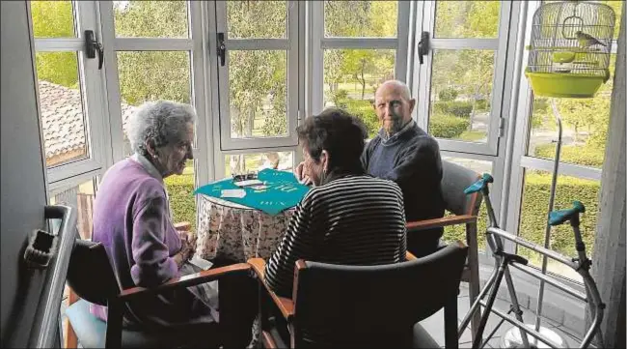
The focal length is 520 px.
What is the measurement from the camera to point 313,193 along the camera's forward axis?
151 cm

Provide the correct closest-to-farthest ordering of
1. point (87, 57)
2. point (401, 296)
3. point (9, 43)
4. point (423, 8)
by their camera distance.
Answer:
point (9, 43) → point (401, 296) → point (87, 57) → point (423, 8)

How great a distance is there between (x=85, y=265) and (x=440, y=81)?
2.31 meters

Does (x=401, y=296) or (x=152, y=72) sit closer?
(x=401, y=296)

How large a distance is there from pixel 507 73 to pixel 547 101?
27 cm

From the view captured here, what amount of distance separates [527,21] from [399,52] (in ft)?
2.54

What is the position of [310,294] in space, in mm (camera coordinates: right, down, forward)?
(-8, 300, 1300)

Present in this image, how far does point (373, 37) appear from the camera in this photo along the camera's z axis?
10.5 ft

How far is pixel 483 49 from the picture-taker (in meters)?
2.91

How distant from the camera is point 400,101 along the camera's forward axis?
2570mm

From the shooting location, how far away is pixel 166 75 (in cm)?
289

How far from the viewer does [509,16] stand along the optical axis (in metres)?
2.78

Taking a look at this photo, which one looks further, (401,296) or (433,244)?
(433,244)

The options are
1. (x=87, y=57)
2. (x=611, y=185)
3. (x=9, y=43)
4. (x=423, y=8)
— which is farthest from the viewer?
(x=423, y=8)

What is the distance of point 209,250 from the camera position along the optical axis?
223cm

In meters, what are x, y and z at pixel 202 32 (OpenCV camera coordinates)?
(-0.63, -0.80, 2.93)

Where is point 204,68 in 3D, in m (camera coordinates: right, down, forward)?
(-0.62, -0.61, 2.97)

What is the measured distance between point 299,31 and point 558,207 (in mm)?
1758

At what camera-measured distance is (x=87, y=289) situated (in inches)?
60.8

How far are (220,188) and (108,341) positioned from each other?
3.34 feet

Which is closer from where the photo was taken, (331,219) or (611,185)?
(331,219)

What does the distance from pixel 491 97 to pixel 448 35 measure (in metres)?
0.45

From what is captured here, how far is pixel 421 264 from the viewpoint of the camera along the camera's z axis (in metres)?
1.33
